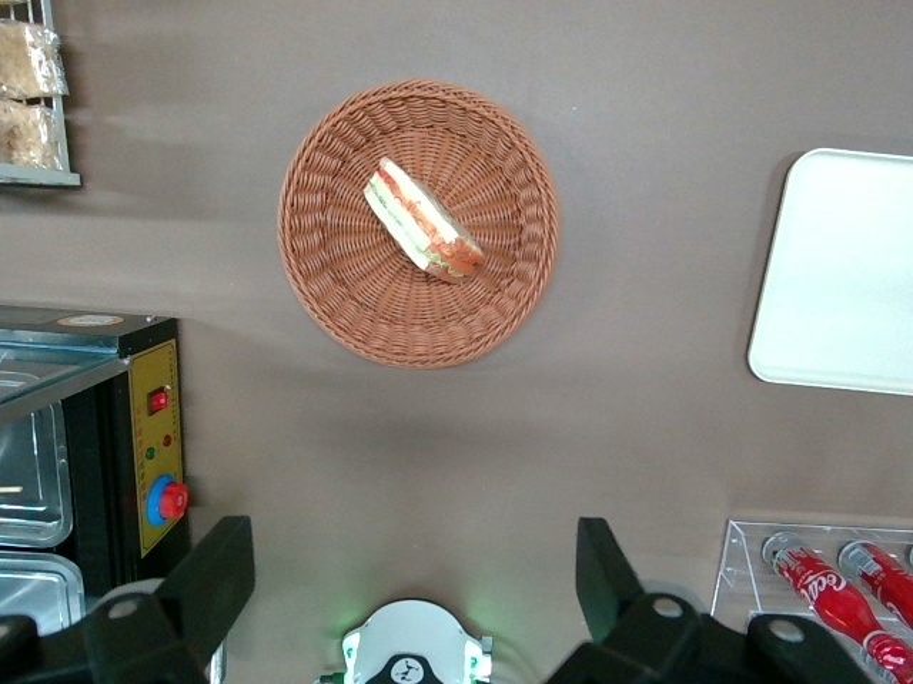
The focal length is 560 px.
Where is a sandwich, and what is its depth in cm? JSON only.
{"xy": [424, 221], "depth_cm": 51.8}
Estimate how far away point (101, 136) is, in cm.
61.0
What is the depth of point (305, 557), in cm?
72.7
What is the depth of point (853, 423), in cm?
67.3
